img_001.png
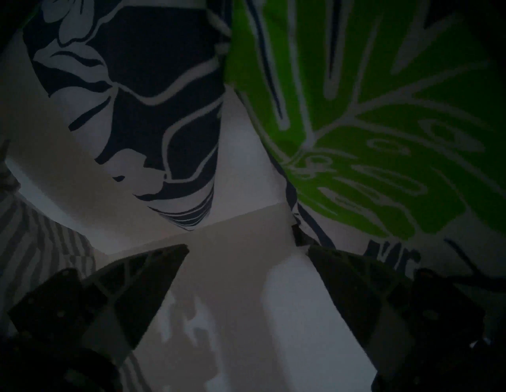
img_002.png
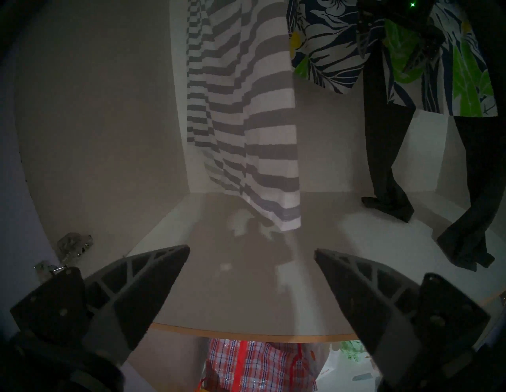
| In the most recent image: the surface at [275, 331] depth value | 9.2 inches |
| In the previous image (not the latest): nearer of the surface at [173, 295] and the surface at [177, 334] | the surface at [177, 334] |
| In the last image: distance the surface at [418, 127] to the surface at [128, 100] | 33.8 inches |
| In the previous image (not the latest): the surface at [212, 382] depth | 12.7 inches |
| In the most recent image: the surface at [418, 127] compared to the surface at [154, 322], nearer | the surface at [154, 322] |
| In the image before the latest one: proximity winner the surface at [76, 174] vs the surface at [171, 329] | the surface at [76, 174] |
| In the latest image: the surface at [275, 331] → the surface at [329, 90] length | 25.4 inches |
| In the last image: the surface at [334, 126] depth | 23.9 inches |
